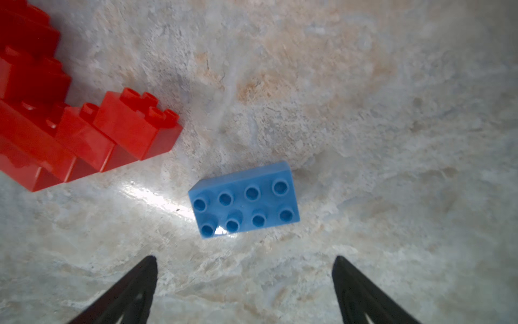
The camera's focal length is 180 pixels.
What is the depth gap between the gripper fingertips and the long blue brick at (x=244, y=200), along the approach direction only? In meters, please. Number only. 0.026
